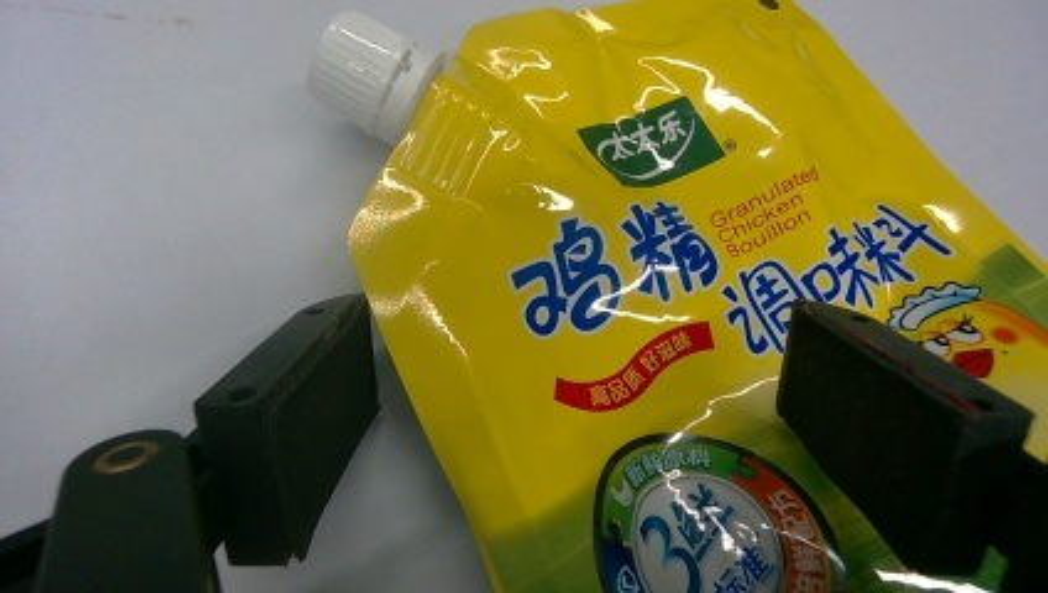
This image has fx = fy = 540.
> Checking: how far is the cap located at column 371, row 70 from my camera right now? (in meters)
The depth is 0.103 m.
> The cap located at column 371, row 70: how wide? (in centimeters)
Approximately 2.1 cm.
